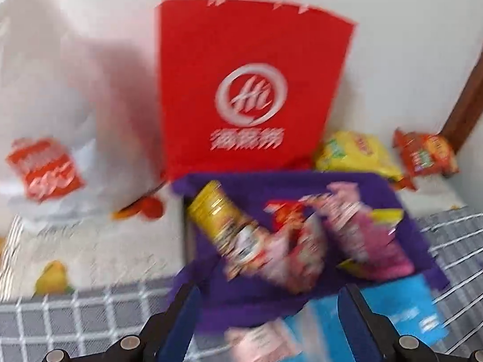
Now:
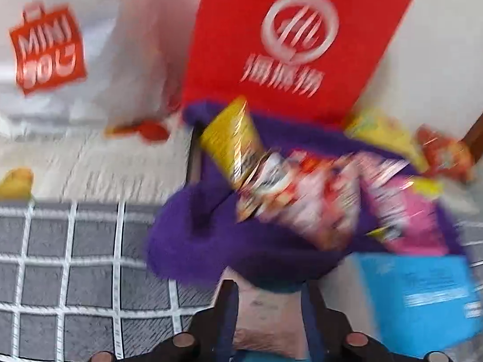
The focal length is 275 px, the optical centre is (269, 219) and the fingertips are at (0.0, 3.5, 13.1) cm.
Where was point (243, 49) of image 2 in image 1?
[206, 128]
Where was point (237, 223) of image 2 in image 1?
[228, 281]
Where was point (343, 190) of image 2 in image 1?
[306, 242]
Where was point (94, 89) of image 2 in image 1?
[95, 191]
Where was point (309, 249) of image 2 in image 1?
[285, 295]
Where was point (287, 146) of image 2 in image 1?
[264, 198]
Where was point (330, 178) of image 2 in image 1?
[293, 236]
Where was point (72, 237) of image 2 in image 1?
[113, 315]
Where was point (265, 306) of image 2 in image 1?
[263, 337]
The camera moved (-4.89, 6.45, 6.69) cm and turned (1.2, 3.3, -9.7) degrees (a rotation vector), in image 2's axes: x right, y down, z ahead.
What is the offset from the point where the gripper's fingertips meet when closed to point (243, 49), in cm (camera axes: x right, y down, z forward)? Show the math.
In image 1: (206, 128)
Lens distortion: too large to triangulate
Depth ≈ 26.3 cm
Right of the camera ≈ -2.9 cm
Down from the camera ≈ -19.0 cm
Offset = (right, down, depth) − fingertips = (-2.9, -19.0, 26.3) − (0.0, 3.5, 13.1) = (-2.9, -22.5, 13.2) cm
Between the fingers? no
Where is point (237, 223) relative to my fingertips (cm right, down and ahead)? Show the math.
In image 1: (228, 281)
Lens distortion: small
Corrected for the turn = (228, 281) rotated by (-1.2, -3.3, 9.7) degrees = (201, 279)
Parallax in y = 279 − 223 = 56 px
Pixels from centre = 279 − 219 = 60 px
Depth = (focal length × move down − pixels from centre × move ahead) / parallax = (275 × 6.45 − 60 × 6.69) / 56 = (1773.75 − 401.4) / 56 = 1372.35 / 56 = 24.5 cm
Right of the camera = (x − centre x) × depth / focal length = (237 − 269) × 24.5 / 275 = -2.9 cm
Down from the camera = (y − centre y) × depth / focal length = (223 − 219) × 24.5 / 275 = 0.4 cm
Offset = (right, down, depth) − fingertips = (-2.9, 0.4, 24.5) − (0.0, 3.5, 13.1) = (-2.9, -3.1, 11.4) cm
Between the fingers? no
